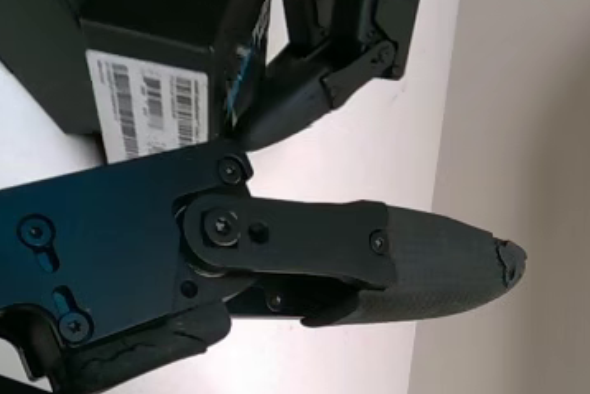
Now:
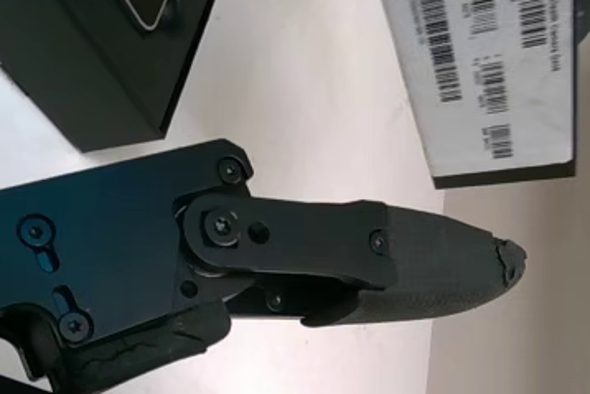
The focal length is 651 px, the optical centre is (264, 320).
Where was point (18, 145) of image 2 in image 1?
[1, 124]
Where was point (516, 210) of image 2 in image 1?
[506, 198]
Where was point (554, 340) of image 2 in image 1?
[538, 332]
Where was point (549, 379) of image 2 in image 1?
[532, 371]
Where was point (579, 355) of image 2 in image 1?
[562, 347]
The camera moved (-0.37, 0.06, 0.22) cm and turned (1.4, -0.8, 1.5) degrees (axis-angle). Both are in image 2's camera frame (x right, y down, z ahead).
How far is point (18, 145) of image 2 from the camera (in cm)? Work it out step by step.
Match in image 1: (1, 124)
Lens distortion: small
Without the rotation = (1, 124) rotated by (-1.4, 0.8, -1.5) degrees = (9, 149)
Parallax in x = 9 - 18 = -9 px, too small to triangulate
Estimated depth ≈ 20.4 cm
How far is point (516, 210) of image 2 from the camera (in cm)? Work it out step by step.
Match in image 1: (506, 198)
Lens distortion: small
Without the rotation = (506, 198) rotated by (-1.4, 0.8, -1.5) degrees = (512, 207)
Parallax in x = 512 - 516 = -4 px, too small to triangulate
Estimated depth ≈ 75.8 cm
